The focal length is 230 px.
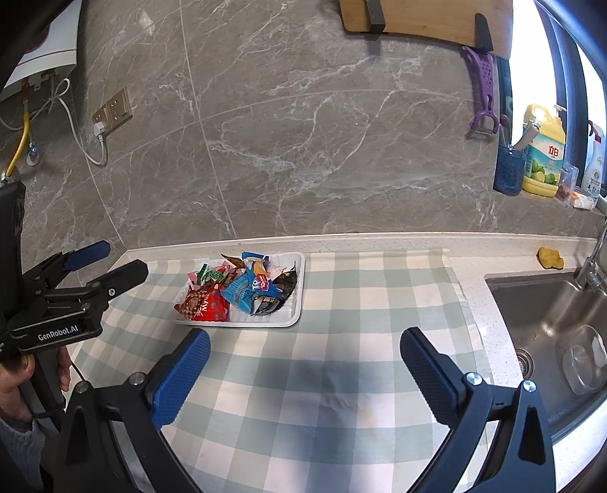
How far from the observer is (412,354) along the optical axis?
0.095m

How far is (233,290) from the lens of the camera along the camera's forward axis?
42.7 centimetres

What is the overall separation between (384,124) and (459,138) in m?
0.155

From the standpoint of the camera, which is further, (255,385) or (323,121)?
(323,121)

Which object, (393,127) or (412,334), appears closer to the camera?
(412,334)

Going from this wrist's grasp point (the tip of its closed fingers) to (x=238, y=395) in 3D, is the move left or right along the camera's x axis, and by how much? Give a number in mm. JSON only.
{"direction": "left", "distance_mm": 104}

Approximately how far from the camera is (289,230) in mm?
522

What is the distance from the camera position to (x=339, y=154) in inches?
15.70

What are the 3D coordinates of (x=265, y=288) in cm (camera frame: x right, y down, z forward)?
(-6.9, 4.5, 40.3)

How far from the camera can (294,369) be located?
33.6 cm

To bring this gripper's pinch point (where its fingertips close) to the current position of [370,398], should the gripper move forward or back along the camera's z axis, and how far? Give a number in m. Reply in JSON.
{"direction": "forward", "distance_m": 0.149}

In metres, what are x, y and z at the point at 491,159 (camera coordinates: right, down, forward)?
(0.388, -0.215, 0.330)

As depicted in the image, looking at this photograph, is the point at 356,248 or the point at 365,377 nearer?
the point at 365,377

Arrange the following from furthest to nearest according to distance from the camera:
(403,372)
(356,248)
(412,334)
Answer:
(356,248)
(403,372)
(412,334)

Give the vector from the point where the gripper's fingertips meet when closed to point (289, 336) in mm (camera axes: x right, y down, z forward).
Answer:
(-28, 92, 259)

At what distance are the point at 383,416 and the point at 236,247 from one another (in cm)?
47.7

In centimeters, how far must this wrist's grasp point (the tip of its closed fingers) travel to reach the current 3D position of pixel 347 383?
23.3

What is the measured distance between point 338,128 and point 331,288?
31.0cm

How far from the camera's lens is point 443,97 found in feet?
0.936

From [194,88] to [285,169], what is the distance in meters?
0.266

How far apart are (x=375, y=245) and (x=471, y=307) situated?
0.248m

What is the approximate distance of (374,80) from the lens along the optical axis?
0.971 feet

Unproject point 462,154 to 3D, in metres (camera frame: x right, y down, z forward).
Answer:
(0.313, -0.213, 0.345)

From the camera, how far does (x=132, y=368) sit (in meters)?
0.346

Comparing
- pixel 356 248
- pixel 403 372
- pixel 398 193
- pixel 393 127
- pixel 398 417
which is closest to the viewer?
pixel 398 417

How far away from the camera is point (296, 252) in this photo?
21.06 inches

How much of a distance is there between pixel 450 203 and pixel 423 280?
0.177 metres
